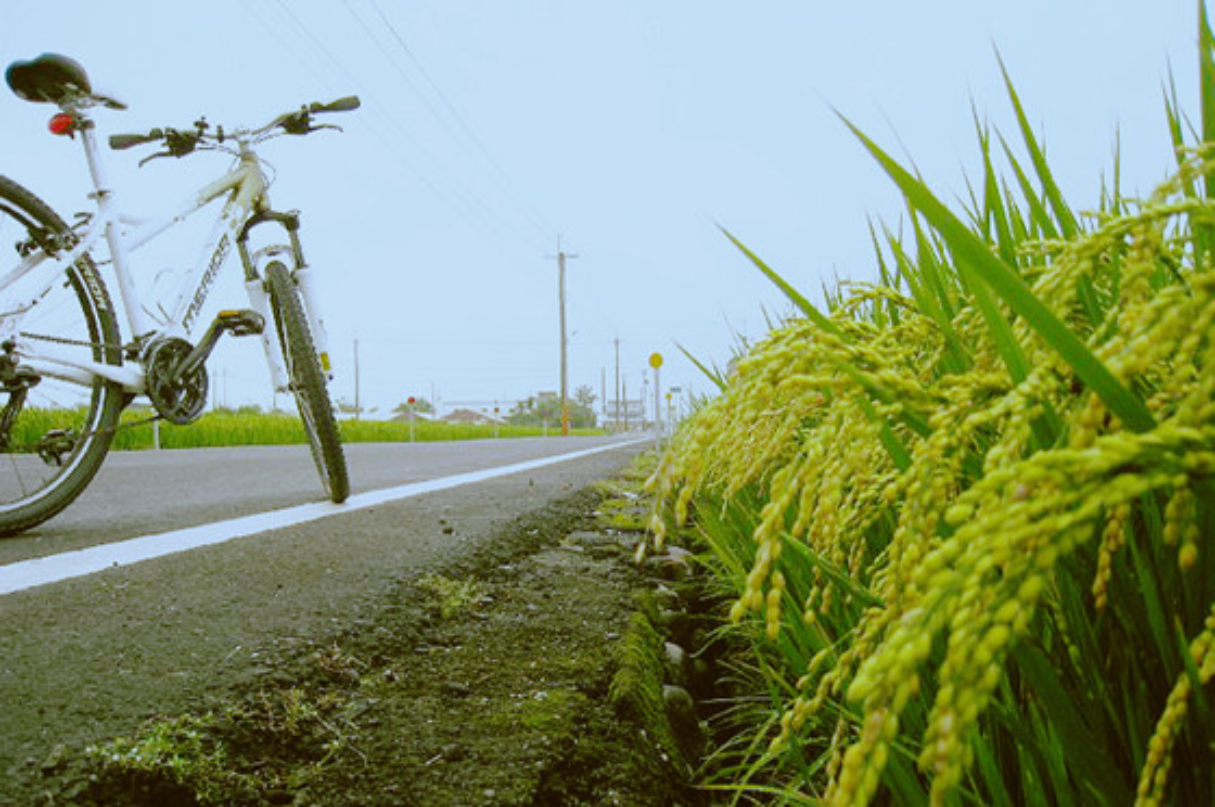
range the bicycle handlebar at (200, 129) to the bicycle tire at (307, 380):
0.77 meters.
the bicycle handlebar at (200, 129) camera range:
3.33 meters.
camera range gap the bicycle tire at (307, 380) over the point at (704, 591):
0.77 meters.
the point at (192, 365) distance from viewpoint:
3.08 meters.
